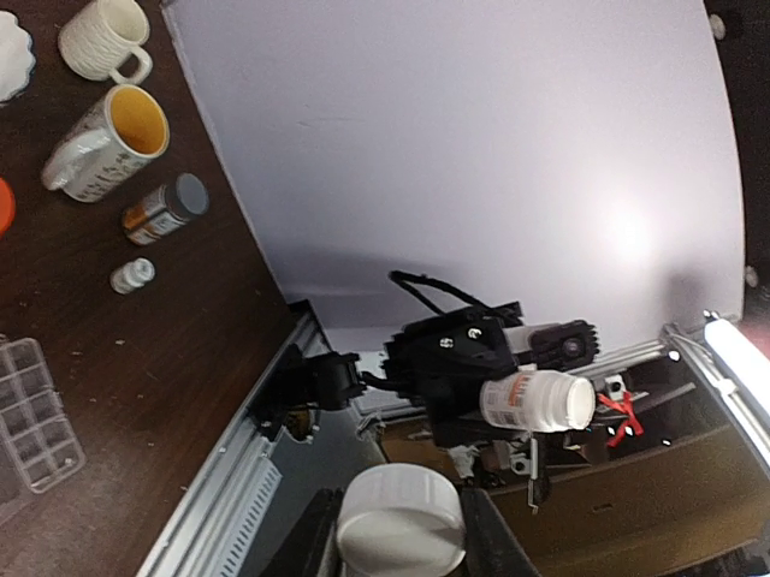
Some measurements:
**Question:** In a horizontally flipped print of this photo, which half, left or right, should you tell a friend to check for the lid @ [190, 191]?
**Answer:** right

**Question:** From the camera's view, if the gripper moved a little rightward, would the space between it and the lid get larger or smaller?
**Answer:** larger

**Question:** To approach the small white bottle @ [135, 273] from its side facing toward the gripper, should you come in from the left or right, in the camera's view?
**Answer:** right

